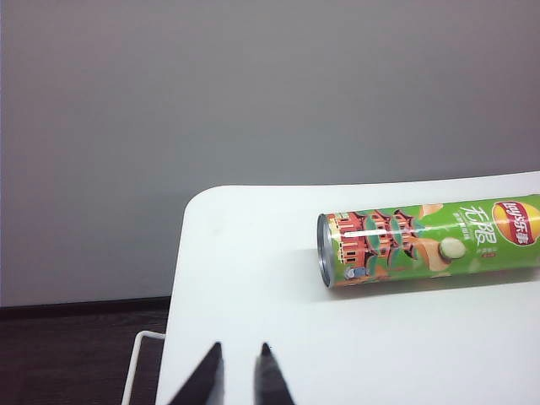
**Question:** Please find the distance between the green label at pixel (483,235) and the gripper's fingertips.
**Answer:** approx. 28.9 cm

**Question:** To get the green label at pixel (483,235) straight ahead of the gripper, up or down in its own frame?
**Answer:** down

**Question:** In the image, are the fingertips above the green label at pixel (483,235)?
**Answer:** no

